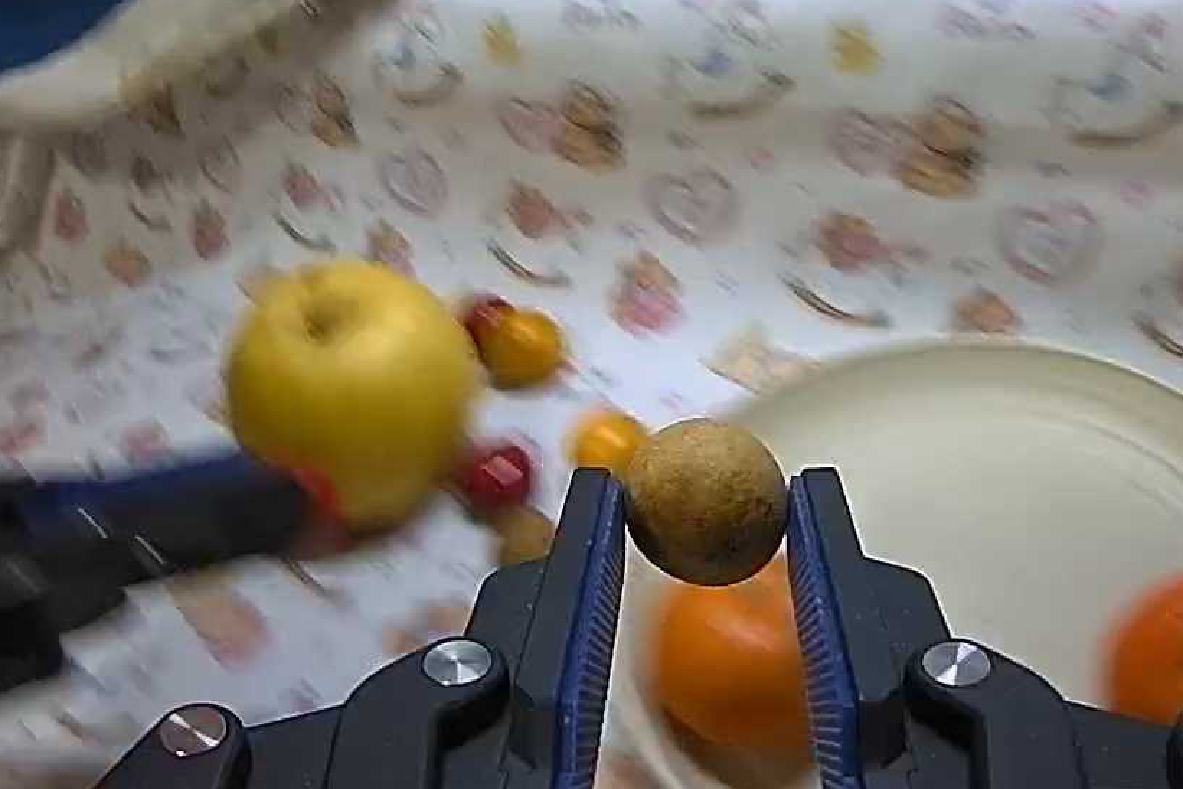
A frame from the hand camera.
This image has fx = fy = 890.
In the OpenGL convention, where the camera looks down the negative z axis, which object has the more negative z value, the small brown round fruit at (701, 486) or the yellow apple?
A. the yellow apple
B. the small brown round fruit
A
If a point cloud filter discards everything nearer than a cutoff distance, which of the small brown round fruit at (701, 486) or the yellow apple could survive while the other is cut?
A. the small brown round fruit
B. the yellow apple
B
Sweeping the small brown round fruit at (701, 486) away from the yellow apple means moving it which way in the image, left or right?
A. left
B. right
B
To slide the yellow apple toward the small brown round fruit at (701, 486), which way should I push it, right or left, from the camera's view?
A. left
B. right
B
